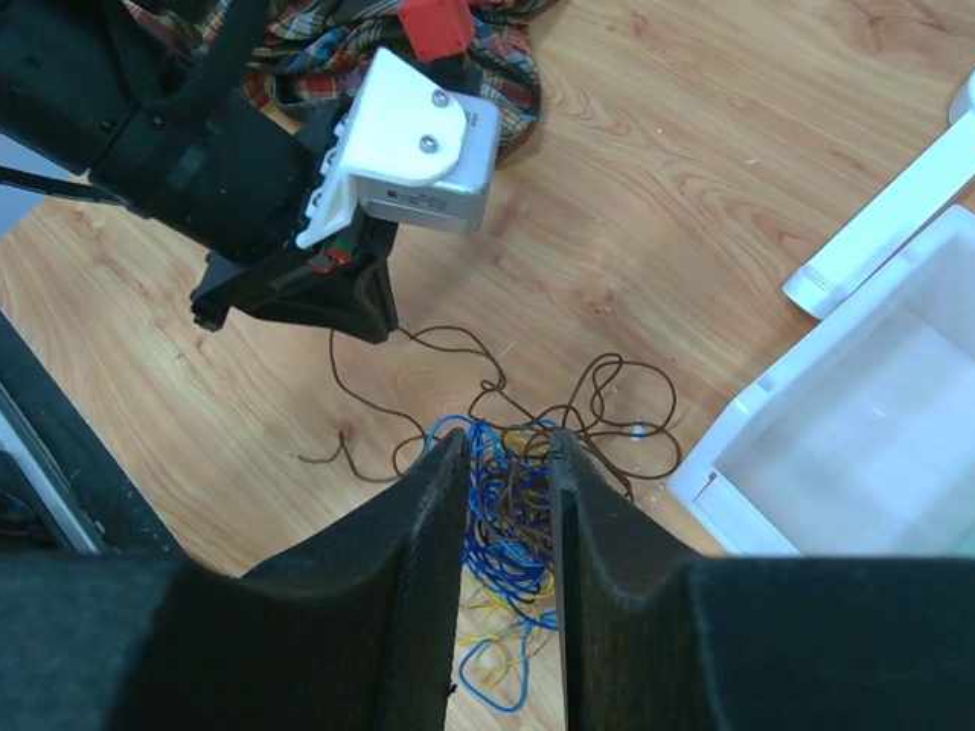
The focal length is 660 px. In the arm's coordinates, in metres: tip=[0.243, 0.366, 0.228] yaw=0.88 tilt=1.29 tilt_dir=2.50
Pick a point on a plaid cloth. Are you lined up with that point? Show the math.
Plaid cloth: at (326, 34)
Going straight down, the gripper lands at: (596, 563)
Gap right in the image: about -0.167 m
Gap up in the image: about 0.340 m
Image right, in the arm's axes = (cos(yaw), sin(yaw)) = (cos(0.88), sin(0.88)) = (0.637, 0.771)
Image up, in the arm's axes = (-sin(yaw), cos(yaw)) = (-0.771, 0.637)
Move = gap right * image right + gap up * image up = -0.167 * (0.637, 0.771) + 0.340 * (-0.771, 0.637) = (-0.369, 0.088) m
New position = tip + move = (0.243, 0.366) + (-0.369, 0.088) = (-0.126, 0.454) m
Distance to move = sqrt((-0.369)^2 + 0.088^2) = 0.379 m
Lined up (within 0.02 m)? 0.379 >= 0.02, so no
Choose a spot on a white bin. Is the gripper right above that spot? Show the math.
White bin: at (972, 404)
Going straight down, the gripper lands at: (596, 563)
Gap right in the image: about 0.197 m
Gap up in the image: about 0.075 m
Image right, in the arm's axes = (cos(yaw), sin(yaw)) = (cos(0.88), sin(0.88)) = (0.637, 0.771)
Image up, in the arm's axes = (-sin(yaw), cos(yaw)) = (-0.771, 0.637)
Move = gap right * image right + gap up * image up = 0.197 * (0.637, 0.771) + 0.075 * (-0.771, 0.637) = (0.068, 0.200) m
New position = tip + move = (0.243, 0.366) + (0.068, 0.200) = (0.311, 0.566) m
Distance to move = sqrt(0.068^2 + 0.200^2) = 0.211 m
Lined up (within 0.02 m)? 0.211 >= 0.02, so no
